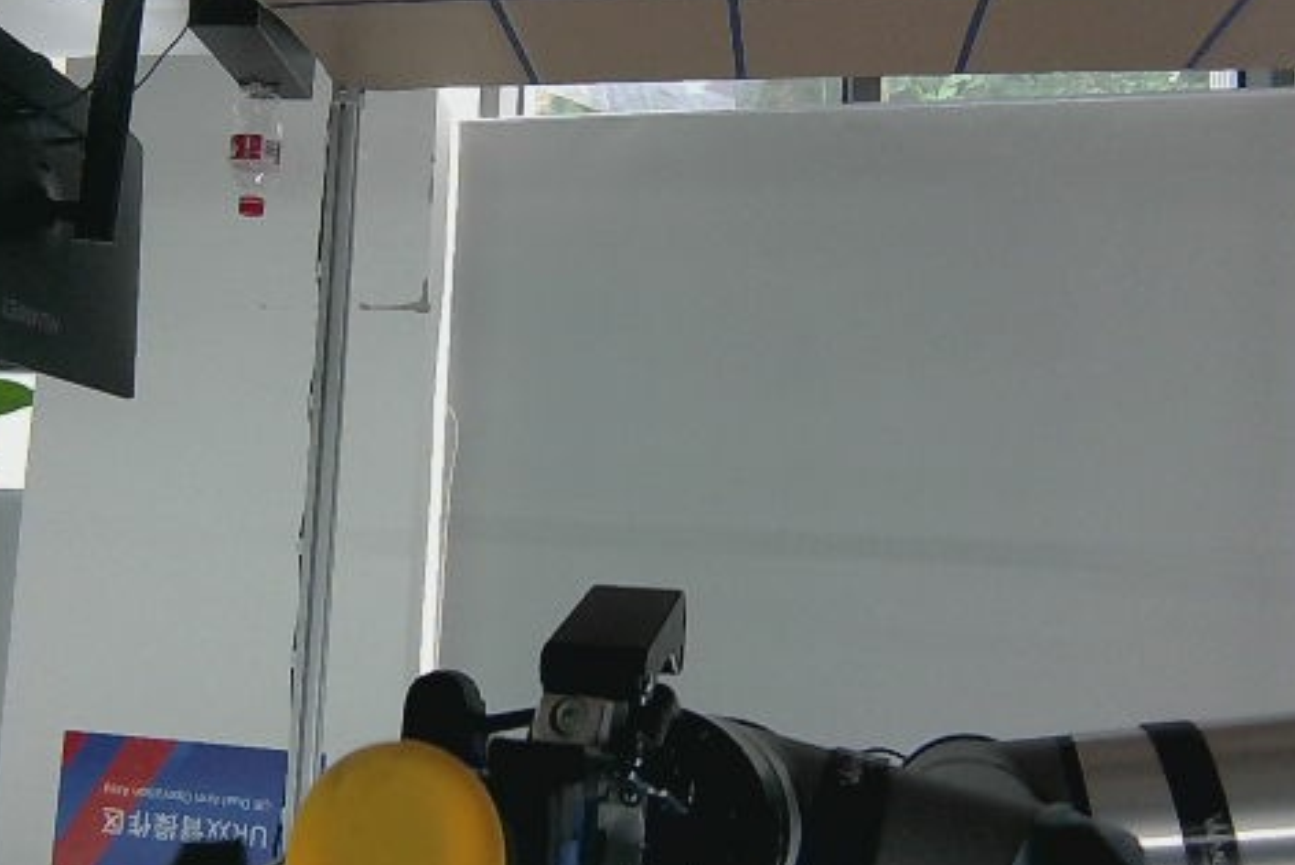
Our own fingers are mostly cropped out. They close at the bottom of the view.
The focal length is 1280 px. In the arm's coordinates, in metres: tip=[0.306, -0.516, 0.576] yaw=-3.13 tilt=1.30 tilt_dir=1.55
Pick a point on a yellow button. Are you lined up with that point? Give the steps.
Yellow button: pixel (399, 838)
Going straight down, the gripper lands: above the picture
Error right in the picture ≈ -0.050 m
Error up in the picture ≈ -0.202 m
Picture right, in the arm's axes = (cos(yaw), sin(yaw)) = (cos(-3.13), sin(-3.13)) = (-1.000, -0.012)
Picture up, in the arm's axes = (-sin(yaw), cos(yaw)) = (0.012, -1.000)
Move = error right · picture right + error up · picture up = -0.050 · (-1.000, -0.012) + (-0.202) · (0.012, -1.000) = (0.048, 0.203) m
New position = tip + move = (0.306, -0.516) + (0.048, 0.203) = (0.354, -0.313) m
Length of the move = √(0.048² + 0.203²) = 0.209 m
Lined up (within 0.02 m)? 0.209 ≥ 0.02, so no
